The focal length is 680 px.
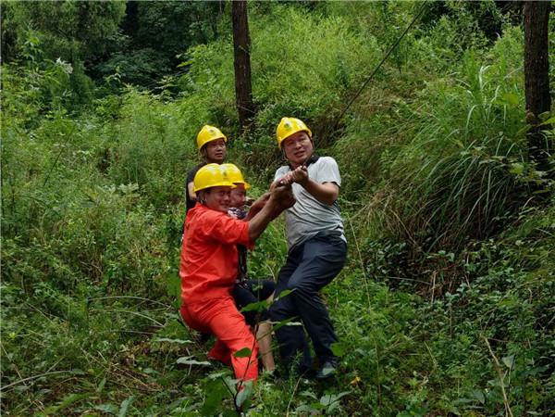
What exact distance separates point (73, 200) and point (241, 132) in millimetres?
4140

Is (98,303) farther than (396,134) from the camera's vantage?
No

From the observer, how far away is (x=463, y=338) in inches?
170

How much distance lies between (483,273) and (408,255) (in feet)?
3.01

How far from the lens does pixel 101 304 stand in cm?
594

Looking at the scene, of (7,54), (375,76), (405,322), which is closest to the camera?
(405,322)

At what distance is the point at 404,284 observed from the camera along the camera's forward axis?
6.00m

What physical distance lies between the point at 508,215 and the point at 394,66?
13.5ft

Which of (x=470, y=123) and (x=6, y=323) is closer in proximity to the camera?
(x=6, y=323)

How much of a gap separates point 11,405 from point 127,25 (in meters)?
21.5

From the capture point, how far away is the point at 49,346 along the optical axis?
5.03 metres

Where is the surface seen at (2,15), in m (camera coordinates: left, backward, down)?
(6.88, -16.91, -4.82)

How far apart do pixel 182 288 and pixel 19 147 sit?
4291 mm

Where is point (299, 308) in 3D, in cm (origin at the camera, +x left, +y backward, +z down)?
(-14, -431, 63)

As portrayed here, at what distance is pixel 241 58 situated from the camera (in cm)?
1131

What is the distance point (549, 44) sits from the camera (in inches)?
289

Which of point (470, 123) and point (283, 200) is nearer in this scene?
point (283, 200)

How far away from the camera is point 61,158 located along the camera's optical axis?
9.38 meters

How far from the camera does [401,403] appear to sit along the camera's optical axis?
411 centimetres

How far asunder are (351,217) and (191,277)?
2.95 meters

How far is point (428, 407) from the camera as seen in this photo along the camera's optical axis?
404cm

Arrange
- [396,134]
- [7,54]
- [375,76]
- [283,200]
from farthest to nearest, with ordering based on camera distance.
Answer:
[7,54] > [375,76] > [396,134] > [283,200]

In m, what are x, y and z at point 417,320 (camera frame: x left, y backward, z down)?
(-1.09, -5.28, 0.87)
